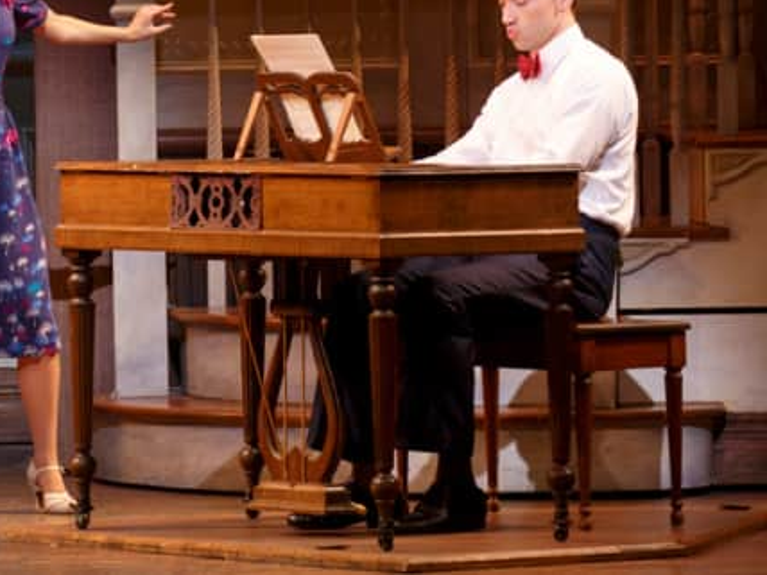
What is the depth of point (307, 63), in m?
10.209
